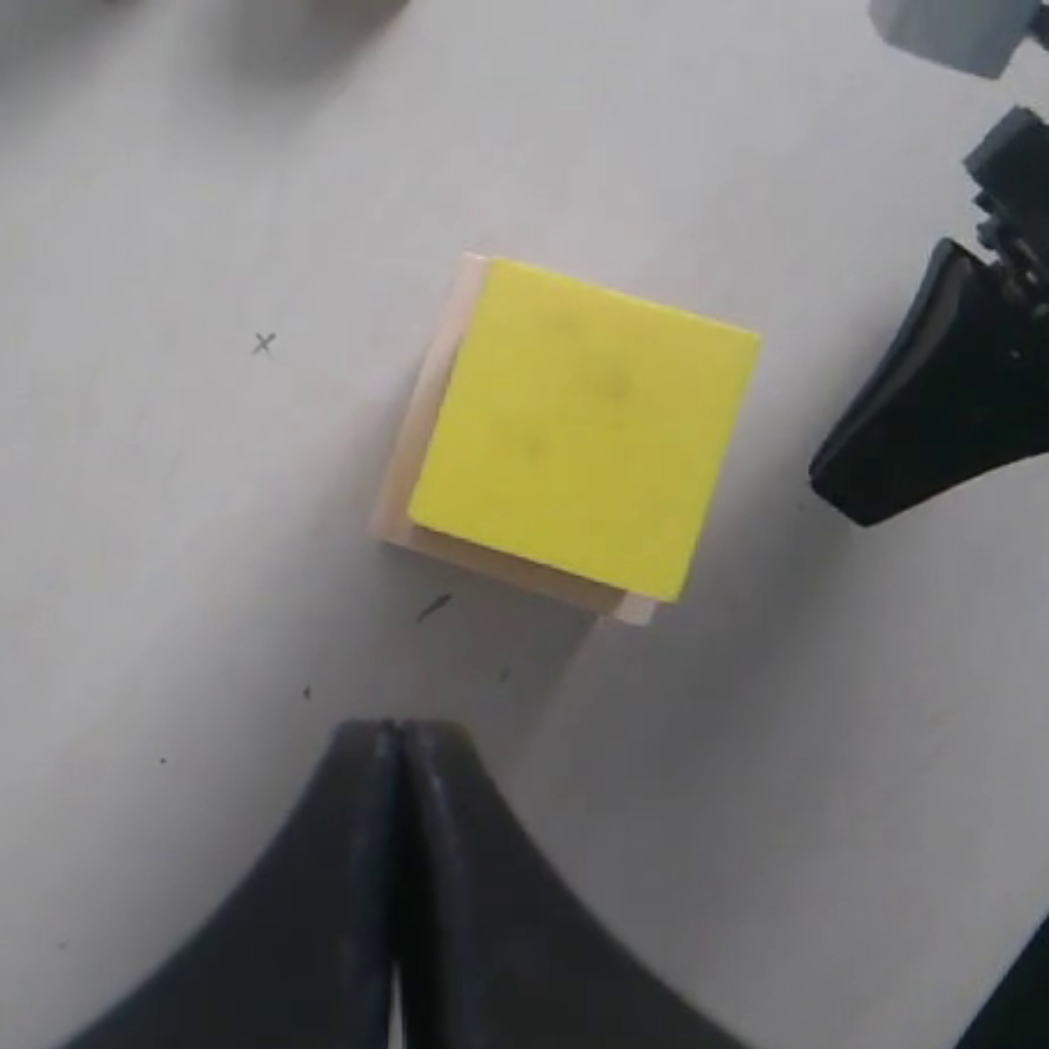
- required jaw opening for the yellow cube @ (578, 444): 5.9 cm.
